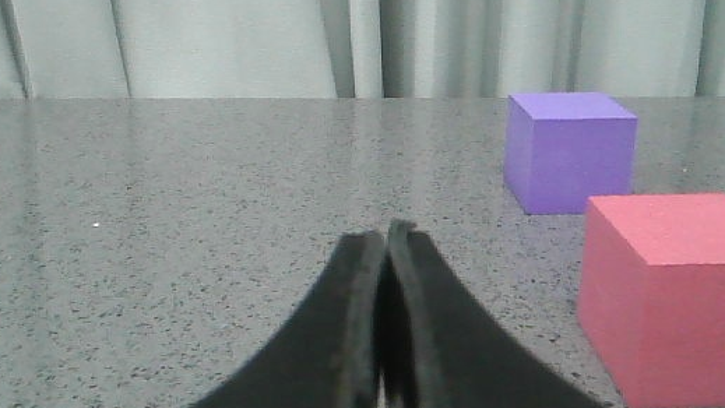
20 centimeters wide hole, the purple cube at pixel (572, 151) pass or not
Yes.
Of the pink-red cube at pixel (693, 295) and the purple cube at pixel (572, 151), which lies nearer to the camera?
pink-red cube
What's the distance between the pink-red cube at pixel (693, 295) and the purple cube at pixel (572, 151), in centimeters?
16.6
